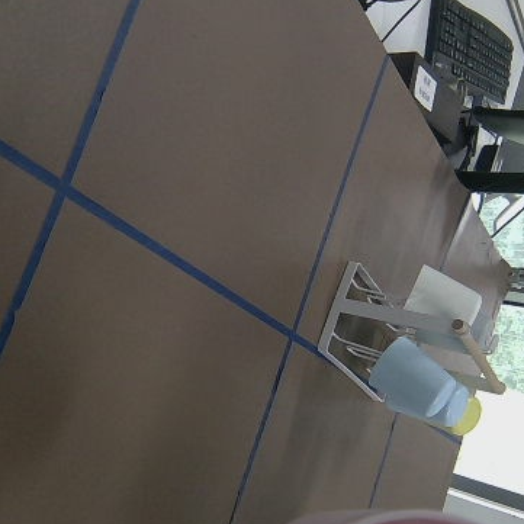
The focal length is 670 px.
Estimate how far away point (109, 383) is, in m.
0.597
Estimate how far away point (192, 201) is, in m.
0.641
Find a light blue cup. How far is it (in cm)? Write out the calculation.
Position in the image: (415, 386)
Opposite edges: (380, 355), (440, 408)
Apparent span = sqrt((440 - 380)^2 + (408 - 355)^2) = 80 px
Real span: about 9.4 cm
Distance from the camera = focal length * real span / apparent span = 670 * 9.4 / 80 = 78.7 cm
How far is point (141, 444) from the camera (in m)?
0.644
